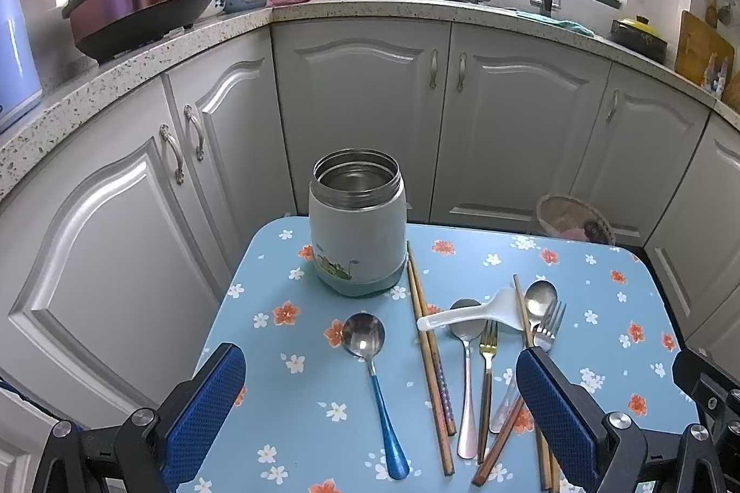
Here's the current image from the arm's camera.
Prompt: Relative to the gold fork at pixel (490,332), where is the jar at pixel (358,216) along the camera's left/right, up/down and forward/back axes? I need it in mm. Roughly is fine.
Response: 132 millimetres to the left, 112 millimetres up, 35 millimetres back

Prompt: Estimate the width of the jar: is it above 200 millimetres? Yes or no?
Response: no

